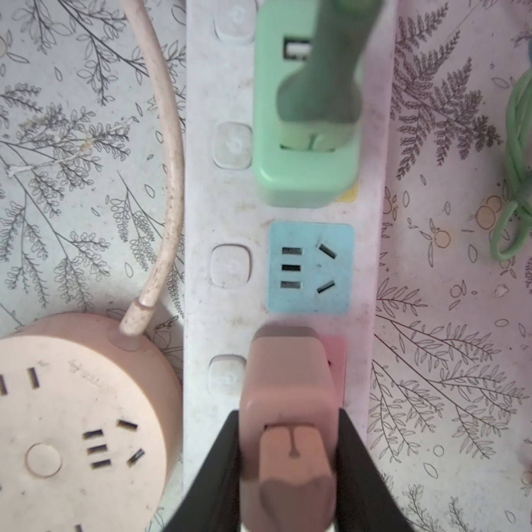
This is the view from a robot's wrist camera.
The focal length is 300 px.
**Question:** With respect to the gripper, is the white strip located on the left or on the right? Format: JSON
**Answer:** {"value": "right"}

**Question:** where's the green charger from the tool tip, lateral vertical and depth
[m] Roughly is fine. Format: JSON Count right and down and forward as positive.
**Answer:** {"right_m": 0.01, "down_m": -0.08, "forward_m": 0.01}

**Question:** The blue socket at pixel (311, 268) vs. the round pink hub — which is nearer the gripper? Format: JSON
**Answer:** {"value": "blue socket"}

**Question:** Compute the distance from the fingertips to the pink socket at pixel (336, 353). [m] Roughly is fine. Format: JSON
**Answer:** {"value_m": 0.04}

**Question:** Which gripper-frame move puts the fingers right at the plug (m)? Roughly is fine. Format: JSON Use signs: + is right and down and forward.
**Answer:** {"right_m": 0.00, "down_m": -0.03, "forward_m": -0.01}

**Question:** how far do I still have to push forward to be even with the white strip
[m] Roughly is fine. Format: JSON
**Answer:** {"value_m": 0.04}

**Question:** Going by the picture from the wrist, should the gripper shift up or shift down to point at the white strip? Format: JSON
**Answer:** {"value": "up"}

